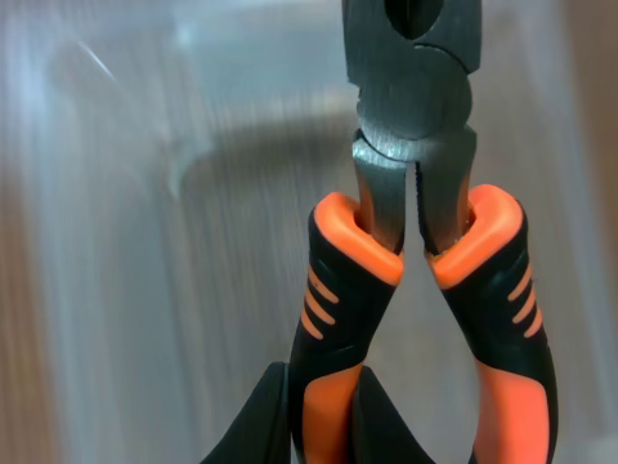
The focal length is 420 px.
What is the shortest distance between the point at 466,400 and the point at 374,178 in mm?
209

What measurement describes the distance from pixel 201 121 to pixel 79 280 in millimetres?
108

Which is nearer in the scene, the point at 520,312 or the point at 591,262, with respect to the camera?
the point at 520,312

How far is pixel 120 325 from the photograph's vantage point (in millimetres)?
227

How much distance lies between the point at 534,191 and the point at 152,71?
0.754 feet

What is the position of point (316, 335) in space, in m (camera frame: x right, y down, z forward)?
(0.001, 0.019, 0.076)

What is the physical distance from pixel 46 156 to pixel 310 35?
0.161m

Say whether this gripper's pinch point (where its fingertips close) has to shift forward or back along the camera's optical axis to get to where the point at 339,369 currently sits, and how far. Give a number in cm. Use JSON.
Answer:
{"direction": "back", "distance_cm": 1.8}

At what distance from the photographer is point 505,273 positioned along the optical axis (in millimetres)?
71

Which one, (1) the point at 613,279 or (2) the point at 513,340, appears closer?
(2) the point at 513,340

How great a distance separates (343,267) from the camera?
0.072 meters

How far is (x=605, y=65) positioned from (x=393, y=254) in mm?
262

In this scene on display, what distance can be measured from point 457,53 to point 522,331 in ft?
0.161

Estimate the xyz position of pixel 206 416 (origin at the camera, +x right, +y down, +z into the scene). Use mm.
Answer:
(-55, 100, 227)

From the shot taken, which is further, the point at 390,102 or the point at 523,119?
the point at 523,119

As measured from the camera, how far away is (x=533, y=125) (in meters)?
0.243

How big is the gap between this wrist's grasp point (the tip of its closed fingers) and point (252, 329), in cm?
14.0

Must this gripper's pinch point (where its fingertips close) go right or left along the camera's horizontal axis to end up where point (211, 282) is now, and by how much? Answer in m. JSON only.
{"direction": "left", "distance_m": 0.055}

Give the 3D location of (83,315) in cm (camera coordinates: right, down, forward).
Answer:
(-12.1, 4.5, 22.6)

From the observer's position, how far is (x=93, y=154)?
0.756ft

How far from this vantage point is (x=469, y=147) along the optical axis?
0.227ft

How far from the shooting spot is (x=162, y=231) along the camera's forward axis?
0.230 m

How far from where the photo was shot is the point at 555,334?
0.780 ft

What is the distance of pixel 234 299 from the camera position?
0.230 metres

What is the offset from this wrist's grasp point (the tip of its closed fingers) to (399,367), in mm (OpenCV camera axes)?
(49, 42, 138)
